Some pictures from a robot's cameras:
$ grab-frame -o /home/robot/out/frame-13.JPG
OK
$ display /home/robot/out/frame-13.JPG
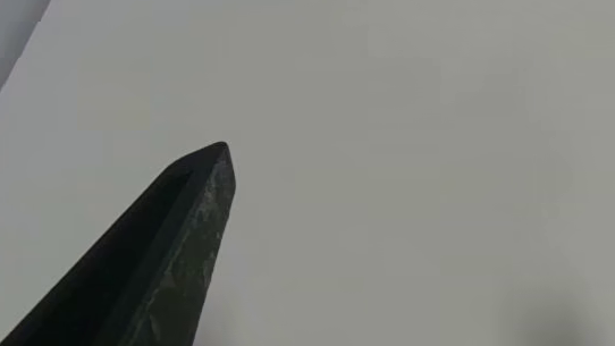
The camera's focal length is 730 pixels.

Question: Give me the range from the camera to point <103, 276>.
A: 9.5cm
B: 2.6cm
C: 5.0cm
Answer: A

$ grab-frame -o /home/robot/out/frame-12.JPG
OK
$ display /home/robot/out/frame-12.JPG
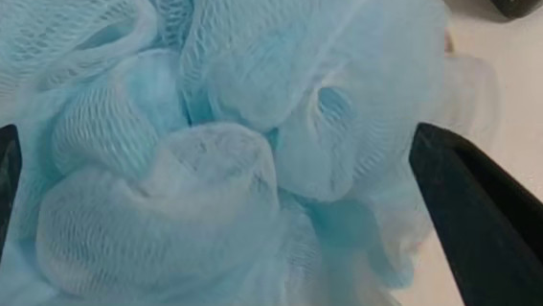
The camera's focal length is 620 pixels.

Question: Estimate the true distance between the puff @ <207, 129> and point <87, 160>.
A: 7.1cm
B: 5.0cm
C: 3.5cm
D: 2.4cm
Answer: D

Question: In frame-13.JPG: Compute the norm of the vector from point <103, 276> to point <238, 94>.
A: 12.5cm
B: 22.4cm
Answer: B

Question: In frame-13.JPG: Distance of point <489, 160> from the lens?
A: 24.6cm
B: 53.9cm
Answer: A

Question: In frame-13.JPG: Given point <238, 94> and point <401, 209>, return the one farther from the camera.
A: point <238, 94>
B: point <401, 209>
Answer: A

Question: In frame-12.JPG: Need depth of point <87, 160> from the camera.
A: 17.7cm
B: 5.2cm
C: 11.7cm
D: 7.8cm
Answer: C

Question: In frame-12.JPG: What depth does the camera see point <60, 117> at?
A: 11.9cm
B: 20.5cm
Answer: A

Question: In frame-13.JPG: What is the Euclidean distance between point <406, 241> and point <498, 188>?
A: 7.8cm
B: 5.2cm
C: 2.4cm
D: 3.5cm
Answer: D

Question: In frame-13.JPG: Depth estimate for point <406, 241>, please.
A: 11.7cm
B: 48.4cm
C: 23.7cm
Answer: C

